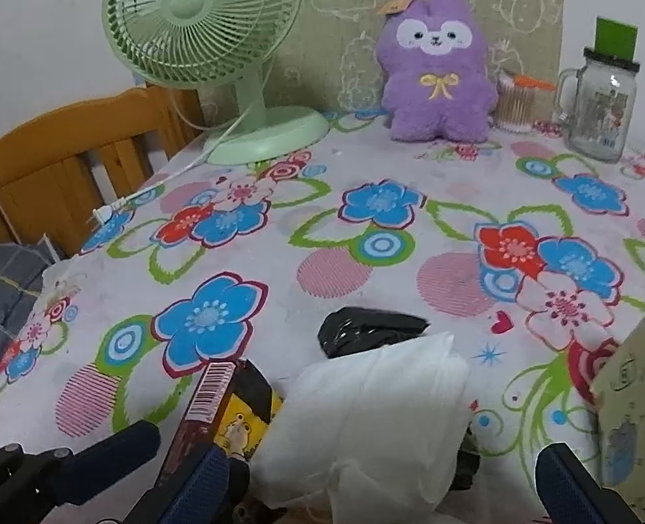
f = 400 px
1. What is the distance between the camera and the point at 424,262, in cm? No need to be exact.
I'd say 28 cm.
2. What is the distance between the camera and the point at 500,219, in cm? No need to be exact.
I'd say 31 cm.
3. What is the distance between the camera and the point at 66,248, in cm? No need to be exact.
I'd say 85 cm.
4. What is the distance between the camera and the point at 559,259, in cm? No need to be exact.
I'd say 26 cm.
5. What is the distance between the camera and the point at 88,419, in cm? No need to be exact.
I'd say 21 cm.
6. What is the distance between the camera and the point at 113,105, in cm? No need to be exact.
I'd say 60 cm.
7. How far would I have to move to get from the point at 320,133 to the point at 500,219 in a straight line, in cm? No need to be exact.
Straight line: 28 cm.
